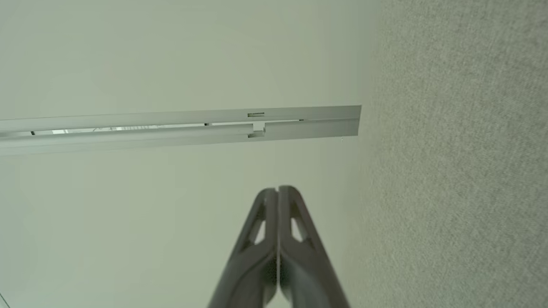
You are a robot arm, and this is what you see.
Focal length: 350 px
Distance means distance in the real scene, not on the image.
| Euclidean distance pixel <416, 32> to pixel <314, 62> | 444 mm |
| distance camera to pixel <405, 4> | 283 mm |
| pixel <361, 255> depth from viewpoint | 394 mm |
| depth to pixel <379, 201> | 334 mm |
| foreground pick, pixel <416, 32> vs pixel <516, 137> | Pixel <516, 137> |
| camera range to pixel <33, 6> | 605 mm |
